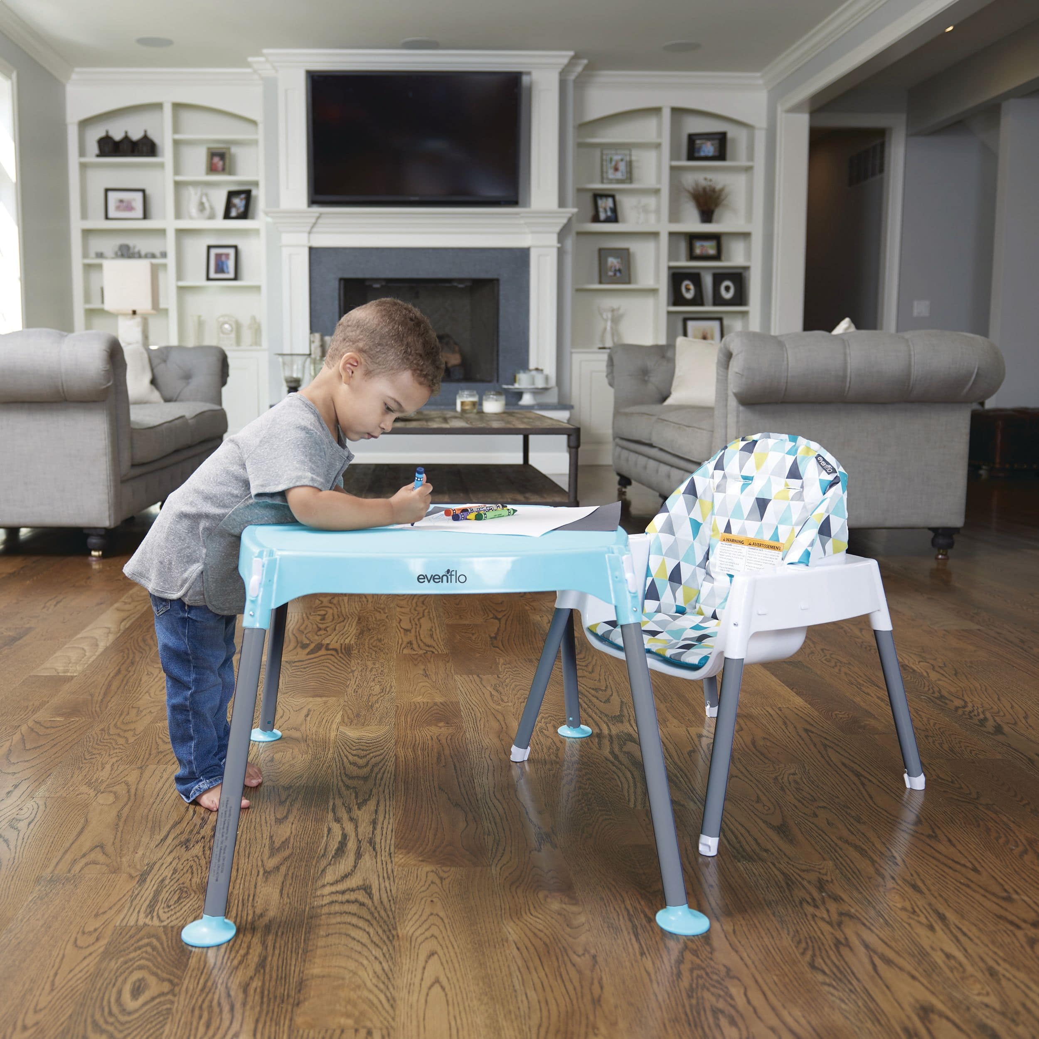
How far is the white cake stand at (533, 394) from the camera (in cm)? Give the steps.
Edge pixels: (501, 387), (556, 389)
Physical span ≈ 33.0 cm
Apparent span = √((556 − 501)² + (389 − 387)²) = 55 px
Focal length ≈ 1020 px
Depth = focal length × physical span ÷ apparent span = 1020 × 33.0 ÷ 55 = 612.0 cm
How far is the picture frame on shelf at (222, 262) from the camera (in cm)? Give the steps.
Edge pixels: (222, 244), (222, 280)
Physical span ≈ 23.1 cm
Apparent span = 280 − 244 = 36 px
Depth = focal length × physical span ÷ apparent span = 1020 × 23.1 ÷ 36 = 654.5 cm
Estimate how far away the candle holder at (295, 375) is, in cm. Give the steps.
Edge pixels: (292, 353), (292, 392)
Physical span ≈ 23.2 cm
Apparent span = 392 − 353 = 39 px
Depth = focal length × physical span ÷ apparent span = 1020 × 23.2 ÷ 39 = 606.8 cm
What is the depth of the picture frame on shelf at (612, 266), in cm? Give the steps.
Edge pixels: (614, 247), (614, 284)
Physical span ≈ 24.2 cm
Apparent span = 284 − 247 = 37 px
Depth = focal length × physical span ÷ apparent span = 1020 × 24.2 ÷ 37 = 667.1 cm
